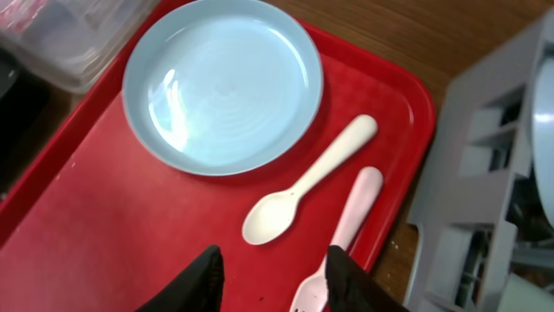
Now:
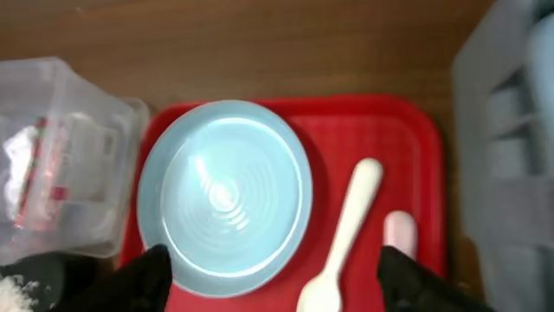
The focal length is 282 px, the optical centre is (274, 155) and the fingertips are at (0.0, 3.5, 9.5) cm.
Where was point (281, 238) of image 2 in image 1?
[260, 149]
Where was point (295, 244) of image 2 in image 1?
[271, 159]
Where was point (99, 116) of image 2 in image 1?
out of view
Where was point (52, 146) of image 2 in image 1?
out of view
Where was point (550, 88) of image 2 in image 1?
[539, 112]
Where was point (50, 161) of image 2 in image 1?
out of view
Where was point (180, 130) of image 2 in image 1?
[206, 10]
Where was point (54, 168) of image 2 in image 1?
out of view
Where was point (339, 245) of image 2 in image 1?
[312, 175]
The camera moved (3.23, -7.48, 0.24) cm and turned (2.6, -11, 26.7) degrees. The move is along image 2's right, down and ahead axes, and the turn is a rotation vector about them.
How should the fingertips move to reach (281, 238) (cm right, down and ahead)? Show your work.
In image 1: (260, 149)
Lens distortion: small
Without the rotation = (260, 149) rotated by (-2.6, 11, -26.7) degrees = (314, 156)
Disparity in y = 156 - 238 = -82 px
Pixels from centre = 156 - 155 = 1 px
Depth = (focal length * move down - pixels from centre * move ahead) / disparity = (282 * (-7.48) - 1 * 0.24) / (-82) = (-2109.36 - 0.24) / (-82) = -2109.6 / (-82) = 25.7 cm
Right of the camera = (x - centre x) * depth / focal length = (281 - 274) * 25.7 / 282 = 0.6 cm
Down from the camera = (y - centre y) * depth / focal length = (238 - 155) * 25.7 / 282 = 7.6 cm
Offset = (right, down, depth) - fingertips = (0.6, 7.6, 25.7) - (0.0, 3.5, 9.5) = (0.6, 4.1, 16.2) cm
Between the fingers? no
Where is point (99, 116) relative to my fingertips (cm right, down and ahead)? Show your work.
In image 1: out of view, so can't triangulate
Depth ≈ 27.9 cm
Right of the camera ≈ -17.5 cm
Down from the camera ≈ -3.9 cm
Offset = (right, down, depth) - fingertips = (-17.5, -3.9, 27.9) - (0.0, 3.5, 9.5) = (-17.5, -7.4, 18.4) cm
Between the fingers? no
